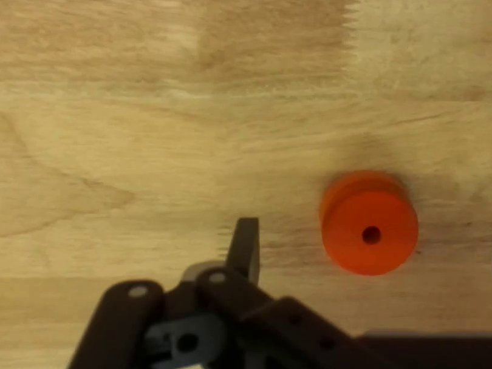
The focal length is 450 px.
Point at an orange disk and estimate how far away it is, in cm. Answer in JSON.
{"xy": [370, 216], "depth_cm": 16.7}
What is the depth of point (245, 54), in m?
0.166
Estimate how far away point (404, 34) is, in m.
0.167
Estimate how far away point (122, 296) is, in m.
0.104
